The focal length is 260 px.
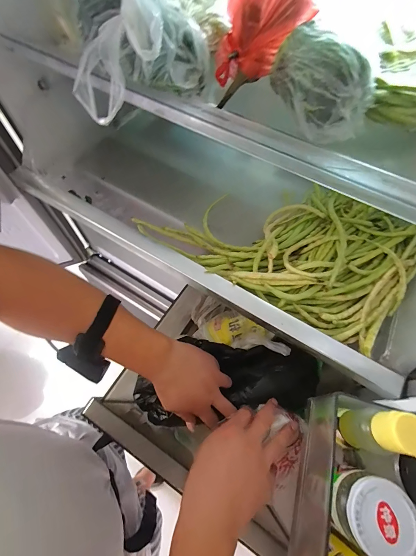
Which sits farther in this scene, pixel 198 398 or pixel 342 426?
pixel 198 398

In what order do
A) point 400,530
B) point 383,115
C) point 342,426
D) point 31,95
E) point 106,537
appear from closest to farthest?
point 400,530
point 342,426
point 106,537
point 383,115
point 31,95

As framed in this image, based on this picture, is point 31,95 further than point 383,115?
Yes

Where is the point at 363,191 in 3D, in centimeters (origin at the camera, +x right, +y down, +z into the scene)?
(16.1, -8.9, 27.3)

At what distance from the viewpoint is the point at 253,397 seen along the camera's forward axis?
0.449 meters

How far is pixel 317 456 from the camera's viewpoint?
311 mm

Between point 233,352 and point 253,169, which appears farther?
point 253,169

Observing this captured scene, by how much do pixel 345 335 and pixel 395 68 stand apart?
444mm

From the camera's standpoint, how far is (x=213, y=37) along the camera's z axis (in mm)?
432

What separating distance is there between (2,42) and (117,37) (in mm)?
204

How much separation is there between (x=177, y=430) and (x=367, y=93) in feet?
2.021

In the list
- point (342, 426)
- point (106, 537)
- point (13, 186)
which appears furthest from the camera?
point (13, 186)

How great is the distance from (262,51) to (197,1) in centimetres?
19.0

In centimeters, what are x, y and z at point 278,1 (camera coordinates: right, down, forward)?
(9.9, -38.6, 37.0)

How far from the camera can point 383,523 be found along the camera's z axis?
22.4cm

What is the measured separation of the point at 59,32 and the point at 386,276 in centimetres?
66.0

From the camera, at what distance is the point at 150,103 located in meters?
0.335

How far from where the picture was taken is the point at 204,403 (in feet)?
1.318

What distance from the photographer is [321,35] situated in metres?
0.324

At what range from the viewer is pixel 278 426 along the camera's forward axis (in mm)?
390

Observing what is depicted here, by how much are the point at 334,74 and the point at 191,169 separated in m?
0.368

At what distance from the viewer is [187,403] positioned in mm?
397

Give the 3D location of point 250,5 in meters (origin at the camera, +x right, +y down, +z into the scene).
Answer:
(0.058, -0.368, 0.357)
